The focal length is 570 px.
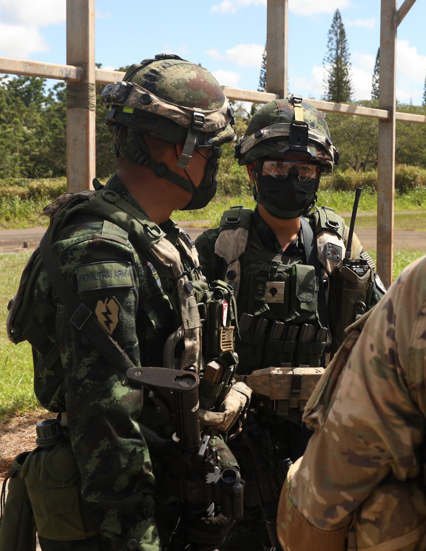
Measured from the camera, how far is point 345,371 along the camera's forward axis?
1.18 m

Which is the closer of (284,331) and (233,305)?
(233,305)

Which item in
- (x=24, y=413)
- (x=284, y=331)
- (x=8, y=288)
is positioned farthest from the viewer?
(x=8, y=288)

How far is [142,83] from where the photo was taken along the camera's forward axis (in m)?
2.06

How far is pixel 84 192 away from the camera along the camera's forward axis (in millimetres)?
2018

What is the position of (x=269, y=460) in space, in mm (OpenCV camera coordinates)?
(273, 898, 2773)

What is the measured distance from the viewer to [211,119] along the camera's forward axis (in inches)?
81.7

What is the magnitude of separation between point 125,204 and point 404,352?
1.14 metres

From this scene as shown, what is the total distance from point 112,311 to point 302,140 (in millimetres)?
1702

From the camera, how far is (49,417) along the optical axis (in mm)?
4504

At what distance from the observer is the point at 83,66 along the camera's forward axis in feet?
10.4

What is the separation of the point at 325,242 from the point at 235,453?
118cm

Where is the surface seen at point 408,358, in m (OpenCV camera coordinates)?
(0.37, 0.16, 1.07)

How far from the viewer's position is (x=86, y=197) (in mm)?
1958

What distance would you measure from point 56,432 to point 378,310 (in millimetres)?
1162

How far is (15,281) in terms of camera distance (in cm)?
884

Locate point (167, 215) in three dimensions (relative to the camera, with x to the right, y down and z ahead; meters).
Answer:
(-0.17, -0.22, 2.10)

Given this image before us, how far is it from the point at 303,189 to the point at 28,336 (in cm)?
166

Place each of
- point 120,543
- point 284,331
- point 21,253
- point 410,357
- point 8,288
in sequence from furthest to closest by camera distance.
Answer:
point 21,253
point 8,288
point 284,331
point 120,543
point 410,357

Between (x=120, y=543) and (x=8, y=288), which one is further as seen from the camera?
(x=8, y=288)

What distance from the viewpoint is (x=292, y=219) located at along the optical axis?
308cm

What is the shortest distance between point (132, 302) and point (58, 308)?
0.72 feet
